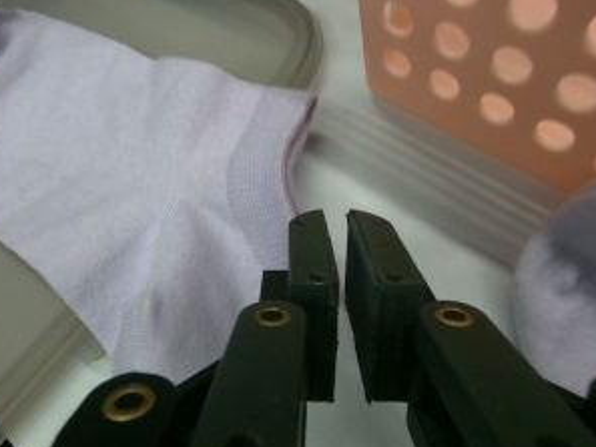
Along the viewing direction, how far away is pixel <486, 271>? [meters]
0.116m
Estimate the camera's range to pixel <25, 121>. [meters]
0.157m
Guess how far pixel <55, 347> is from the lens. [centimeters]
12.4cm
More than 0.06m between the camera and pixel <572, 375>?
yep
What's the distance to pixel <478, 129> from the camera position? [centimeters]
12.1cm
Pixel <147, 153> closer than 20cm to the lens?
yep
